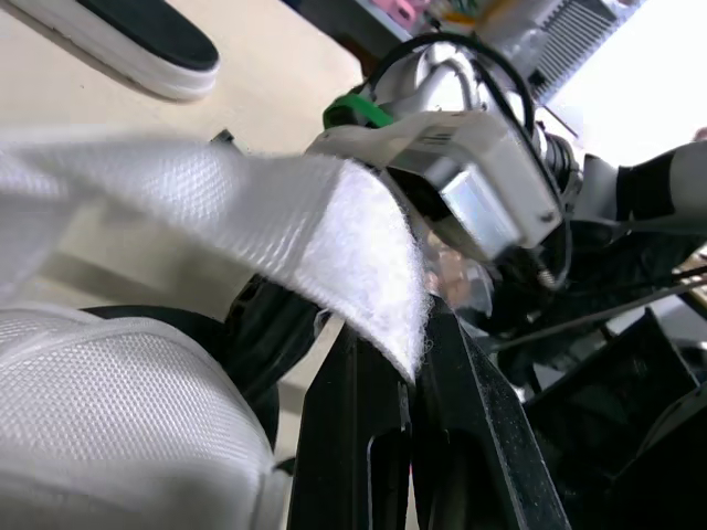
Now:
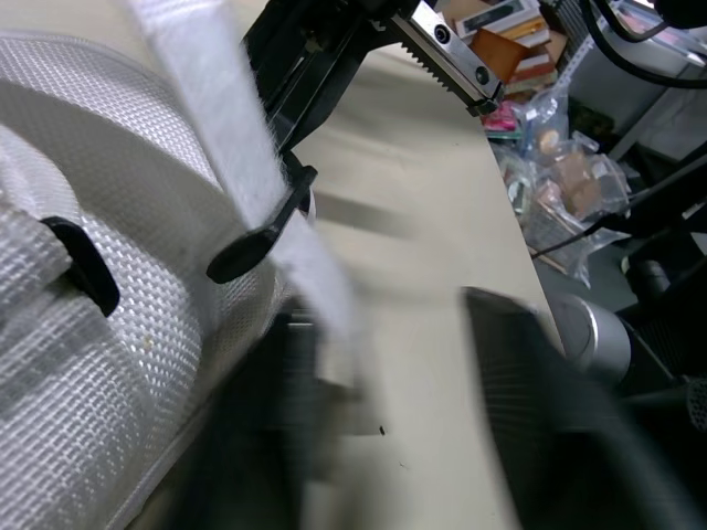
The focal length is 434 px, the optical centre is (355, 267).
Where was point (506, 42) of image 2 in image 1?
hidden
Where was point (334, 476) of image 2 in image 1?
out of view
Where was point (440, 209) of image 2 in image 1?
hidden
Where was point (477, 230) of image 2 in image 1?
hidden
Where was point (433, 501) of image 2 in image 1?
out of view
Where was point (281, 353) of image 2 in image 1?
on the gripper
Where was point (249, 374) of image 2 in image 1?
on the gripper
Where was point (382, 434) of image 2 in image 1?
out of view
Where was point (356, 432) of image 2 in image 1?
out of view
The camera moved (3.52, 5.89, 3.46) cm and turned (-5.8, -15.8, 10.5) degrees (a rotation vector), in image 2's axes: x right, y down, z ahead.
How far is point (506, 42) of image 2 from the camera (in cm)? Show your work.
In image 1: hidden, so can't triangulate
Estimated depth ≈ 109.4 cm
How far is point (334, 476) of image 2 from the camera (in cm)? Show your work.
In image 1: out of view, so can't triangulate
Estimated depth ≈ 11.0 cm
